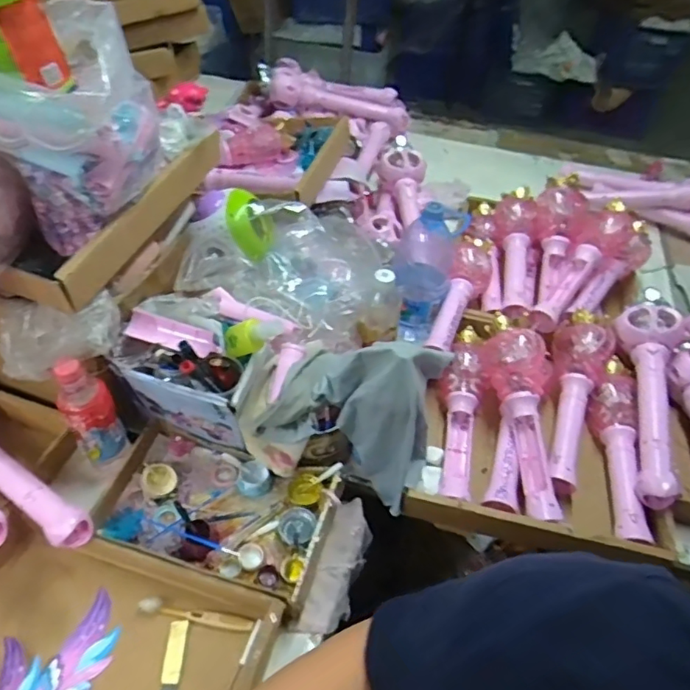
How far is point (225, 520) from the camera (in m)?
0.74
